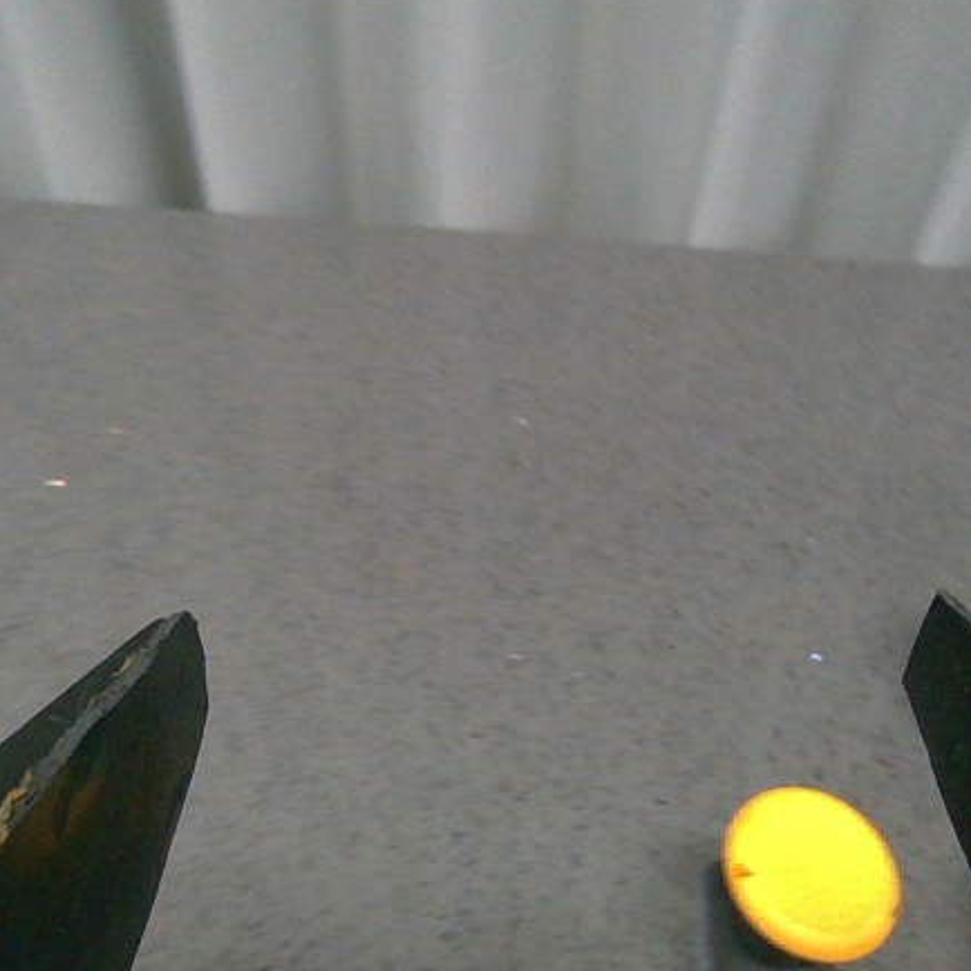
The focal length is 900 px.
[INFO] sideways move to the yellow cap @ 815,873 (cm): right: 7.1
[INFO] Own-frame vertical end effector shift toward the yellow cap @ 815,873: down
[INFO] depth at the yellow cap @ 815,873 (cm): 19.9
